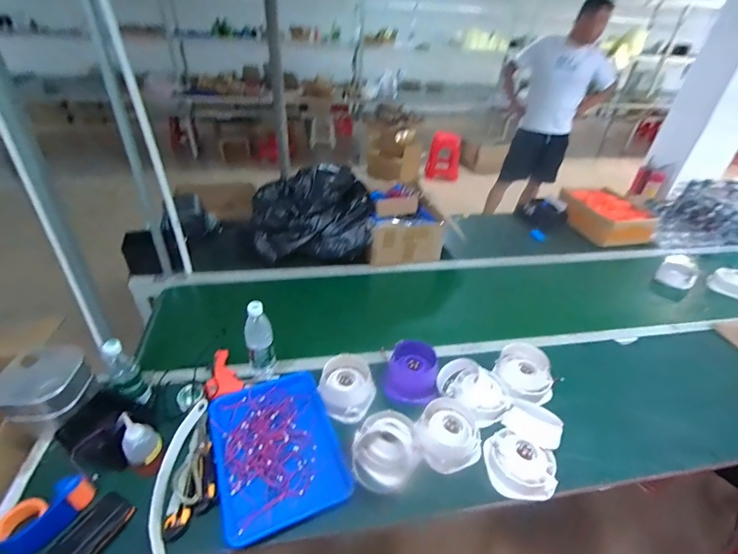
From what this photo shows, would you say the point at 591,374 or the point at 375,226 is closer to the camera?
the point at 591,374

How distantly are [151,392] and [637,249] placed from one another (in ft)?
6.167

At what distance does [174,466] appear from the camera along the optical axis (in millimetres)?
763

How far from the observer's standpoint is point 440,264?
142.1cm

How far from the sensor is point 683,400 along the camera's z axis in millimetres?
949

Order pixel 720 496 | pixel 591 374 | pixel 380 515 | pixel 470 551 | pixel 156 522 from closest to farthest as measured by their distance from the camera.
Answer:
pixel 156 522, pixel 380 515, pixel 591 374, pixel 470 551, pixel 720 496

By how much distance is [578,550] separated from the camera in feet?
3.863

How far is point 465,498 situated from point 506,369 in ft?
1.078

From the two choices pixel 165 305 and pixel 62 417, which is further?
pixel 165 305

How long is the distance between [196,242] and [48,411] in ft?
2.609

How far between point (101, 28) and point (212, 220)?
74.2cm

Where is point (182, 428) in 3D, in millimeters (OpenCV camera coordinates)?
(-410, 332, 814)

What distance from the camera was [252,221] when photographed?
52.91 inches

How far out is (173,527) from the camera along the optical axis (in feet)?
2.249

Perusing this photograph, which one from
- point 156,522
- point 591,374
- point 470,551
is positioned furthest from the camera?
point 470,551

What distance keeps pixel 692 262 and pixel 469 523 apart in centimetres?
178.1

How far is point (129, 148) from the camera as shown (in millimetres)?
1070

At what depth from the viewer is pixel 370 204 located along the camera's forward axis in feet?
4.546

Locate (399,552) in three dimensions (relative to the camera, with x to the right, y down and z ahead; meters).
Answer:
(0.108, 0.961, 1.290)

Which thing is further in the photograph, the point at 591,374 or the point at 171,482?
the point at 591,374

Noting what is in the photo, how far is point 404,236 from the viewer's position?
1347 millimetres

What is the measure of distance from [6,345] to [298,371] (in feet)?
2.768

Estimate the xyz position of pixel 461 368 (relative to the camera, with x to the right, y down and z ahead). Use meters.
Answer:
(0.243, 0.239, 0.970)
